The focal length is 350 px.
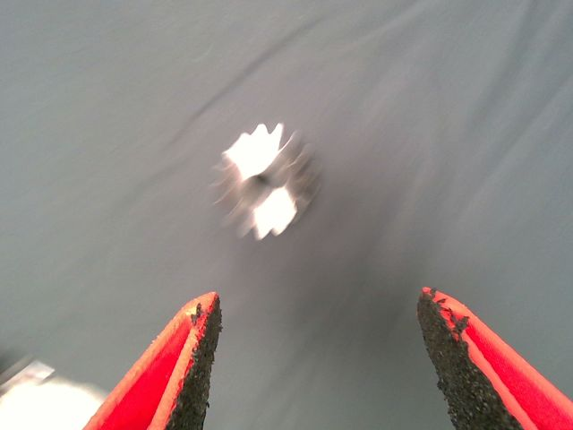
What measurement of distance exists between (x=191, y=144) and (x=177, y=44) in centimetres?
5.4

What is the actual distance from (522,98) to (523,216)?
0.073 meters

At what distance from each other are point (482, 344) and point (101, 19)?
0.729ft

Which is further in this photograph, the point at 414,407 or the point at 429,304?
the point at 414,407

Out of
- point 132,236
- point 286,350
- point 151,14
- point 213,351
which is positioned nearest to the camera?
point 213,351

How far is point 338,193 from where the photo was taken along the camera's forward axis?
21.1 cm

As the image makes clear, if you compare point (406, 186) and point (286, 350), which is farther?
point (286, 350)

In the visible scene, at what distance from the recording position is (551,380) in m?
0.236

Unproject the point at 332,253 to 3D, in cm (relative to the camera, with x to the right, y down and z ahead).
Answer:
(2.6, 2.8, 22.3)

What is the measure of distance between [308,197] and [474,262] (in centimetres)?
12.1

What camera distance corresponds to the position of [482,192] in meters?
0.214

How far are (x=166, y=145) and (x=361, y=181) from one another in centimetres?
11.7

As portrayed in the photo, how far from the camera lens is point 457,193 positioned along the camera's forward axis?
0.701 ft

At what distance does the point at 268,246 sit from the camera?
0.219m

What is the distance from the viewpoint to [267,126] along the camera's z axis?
19.7cm

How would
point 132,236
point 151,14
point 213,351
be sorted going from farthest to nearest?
point 132,236, point 151,14, point 213,351

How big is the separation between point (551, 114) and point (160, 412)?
0.811ft

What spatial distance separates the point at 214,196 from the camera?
0.209 m

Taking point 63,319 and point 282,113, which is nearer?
point 282,113

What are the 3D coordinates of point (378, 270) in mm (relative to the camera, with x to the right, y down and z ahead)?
(57, 40, 227)

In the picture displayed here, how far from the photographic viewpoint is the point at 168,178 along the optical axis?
204mm

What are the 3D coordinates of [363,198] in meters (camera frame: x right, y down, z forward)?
(0.044, -0.007, 0.213)

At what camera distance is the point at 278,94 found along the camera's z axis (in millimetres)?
192
